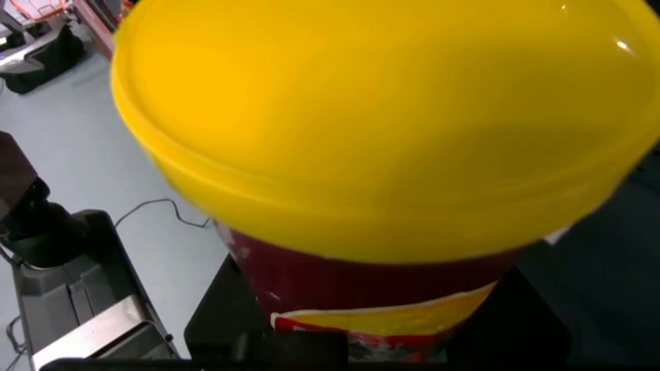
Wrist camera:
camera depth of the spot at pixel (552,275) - 28.4 centimetres
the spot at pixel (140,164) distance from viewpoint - 181.8 centimetres
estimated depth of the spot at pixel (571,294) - 27.3 centimetres
